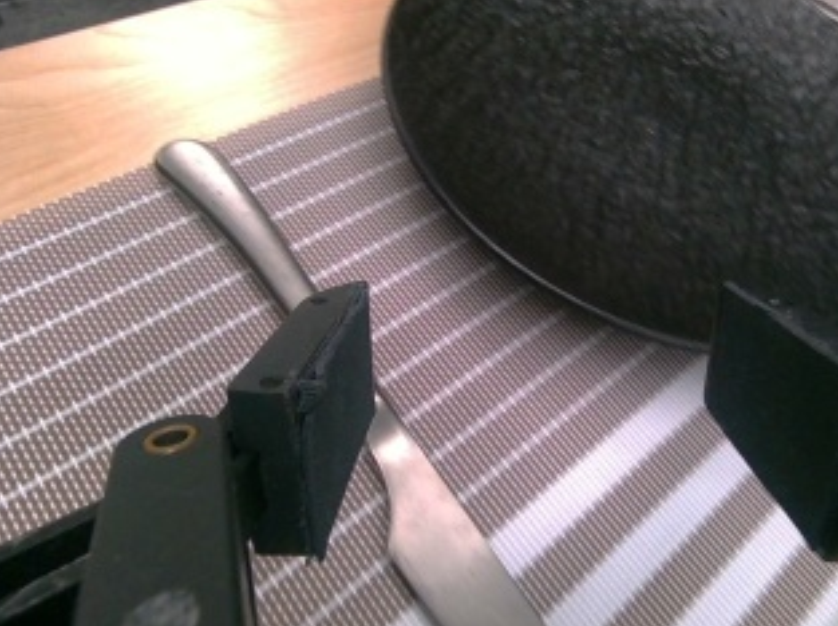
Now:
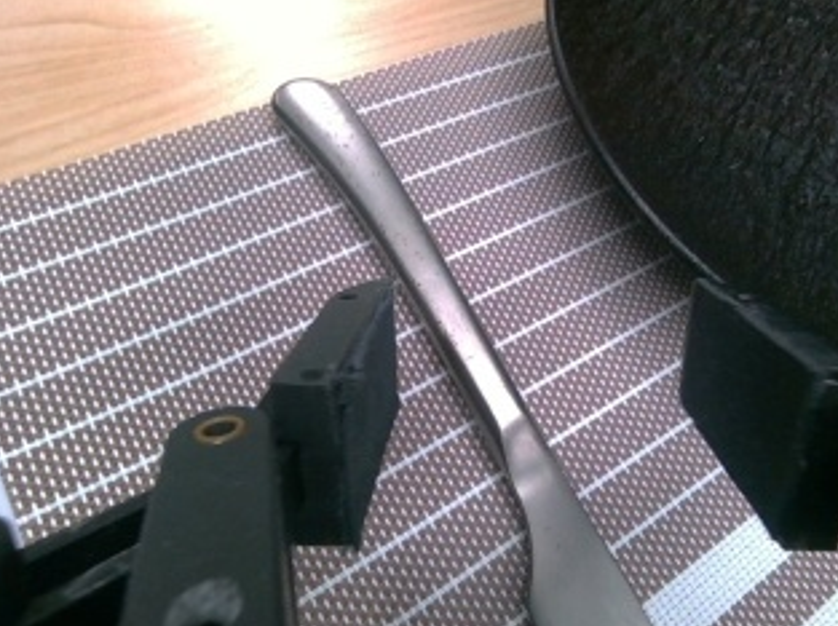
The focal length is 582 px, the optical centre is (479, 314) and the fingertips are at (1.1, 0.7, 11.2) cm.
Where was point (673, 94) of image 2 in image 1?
[500, 123]
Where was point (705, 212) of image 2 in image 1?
[524, 218]
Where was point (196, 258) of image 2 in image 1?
[95, 298]
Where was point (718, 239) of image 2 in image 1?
[534, 238]
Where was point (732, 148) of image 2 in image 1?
[553, 162]
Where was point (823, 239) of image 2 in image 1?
[630, 228]
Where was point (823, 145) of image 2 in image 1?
[633, 152]
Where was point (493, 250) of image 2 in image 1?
[350, 268]
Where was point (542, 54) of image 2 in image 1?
[380, 103]
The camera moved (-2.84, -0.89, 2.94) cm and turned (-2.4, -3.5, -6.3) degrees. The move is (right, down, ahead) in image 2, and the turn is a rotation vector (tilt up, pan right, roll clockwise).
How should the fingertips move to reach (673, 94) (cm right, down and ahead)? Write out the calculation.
In image 1: (500, 123)
Lens distortion: small
With the camera's turn undone = (500, 123) rotated by (2.4, 3.5, 6.3) degrees = (559, 100)
Disparity in x = 559 - 673 = -114 px
Pixels from centre = 559 - 479 = 80 px
Depth = (focal length * move right - pixels from centre * move ahead) / disparity = (582 * (-2.84) - 80 * 2.94) / (-114) = (-1652.88 - 235.2) / (-114) = -1888.08 / (-114) = 16.6 cm
Right of the camera = (x - centre x) * depth / focal length = (673 - 479) * 16.6 / 582 = 5.5 cm
Down from the camera = (y - centre y) * depth / focal length = (94 - 314) * 16.6 / 582 = -6.3 cm
From the fingertips = (right, down, depth) - fingertips = (5.5, -6.3, 16.6) - (1.1, 0.7, 11.2) = (4.4, -7.0, 5.4) cm
Would closing now pinch that exact spot? no
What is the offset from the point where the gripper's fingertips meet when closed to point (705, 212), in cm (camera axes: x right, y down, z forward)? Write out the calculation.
In image 1: (524, 218)
Lens distortion: small
With the camera's turn undone = (524, 218) rotated by (2.4, 3.5, 6.3) degrees = (572, 200)
Disparity in x = 572 - 705 = -133 px
Pixels from centre = 572 - 479 = 93 px
Depth = (focal length * move right - pixels from centre * move ahead) / disparity = (582 * (-2.84) - 93 * 2.94) / (-133) = (-1652.88 - 273.42) / (-133) = -1926.3 / (-133) = 14.5 cm
Right of the camera = (x - centre x) * depth / focal length = (705 - 479) * 14.5 / 582 = 5.6 cm
Down from the camera = (y - centre y) * depth / focal length = (212 - 314) * 14.5 / 582 = -2.5 cm
From the fingertips = (right, down, depth) - fingertips = (5.6, -2.5, 14.5) - (1.1, 0.7, 11.2) = (4.5, -3.2, 3.3) cm
Would closing now pinch that exact spot? no
